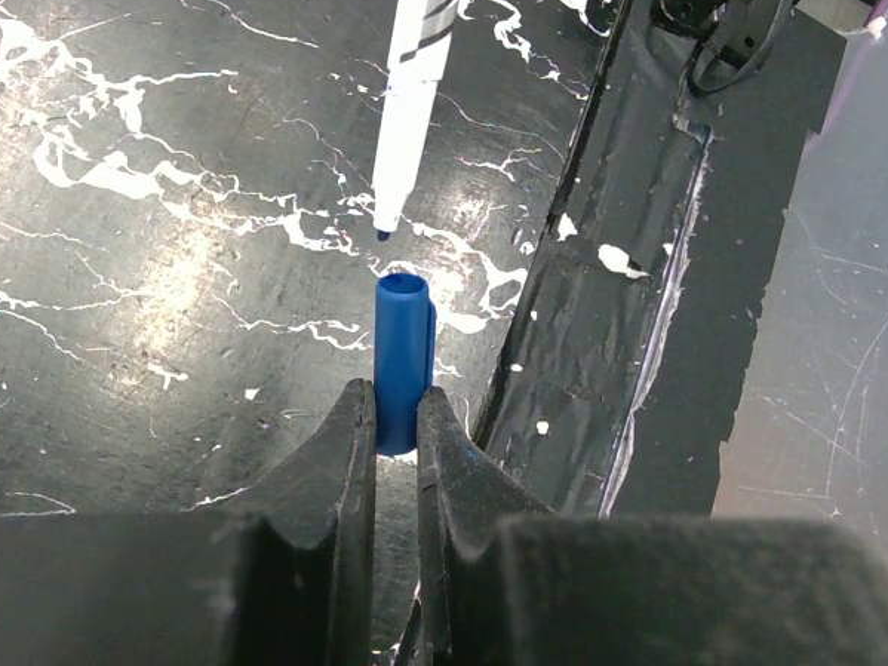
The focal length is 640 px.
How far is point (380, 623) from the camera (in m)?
0.270
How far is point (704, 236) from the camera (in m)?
0.325
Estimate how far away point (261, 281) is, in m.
0.274
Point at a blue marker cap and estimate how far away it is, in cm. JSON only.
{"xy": [402, 295], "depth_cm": 12.7}
